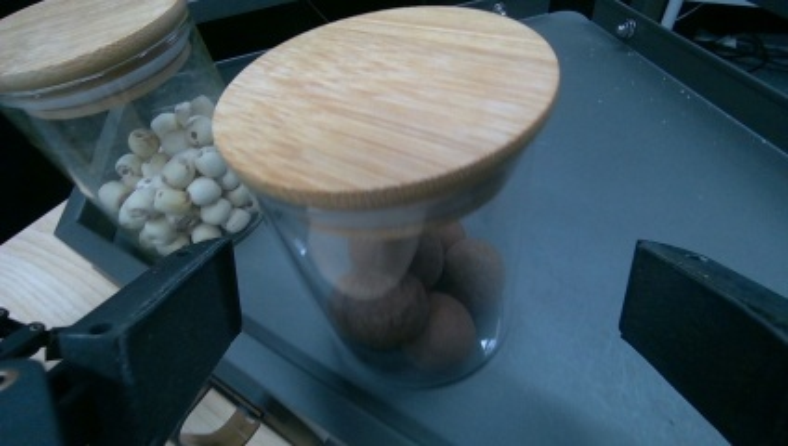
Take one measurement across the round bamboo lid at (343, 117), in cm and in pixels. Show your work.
Actual size ≈ 6.1 cm
Opposite edges: (216, 143), (558, 75)
Size in pixels = sqrt((558 - 216)^2 + (143 - 75)^2) = 349 px
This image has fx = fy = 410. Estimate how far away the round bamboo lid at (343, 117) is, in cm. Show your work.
Distance = focal length * actual size / size in pixels = 410 * 6.1 / 349 = 7.2 cm
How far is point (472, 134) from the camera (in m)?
0.063
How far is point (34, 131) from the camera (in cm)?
12.2
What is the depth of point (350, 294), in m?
0.091
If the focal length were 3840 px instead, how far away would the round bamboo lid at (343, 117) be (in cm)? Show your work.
Distance = focal length * actual size / size in pixels = 3840 * 6.1 / 349 = 67.1 cm
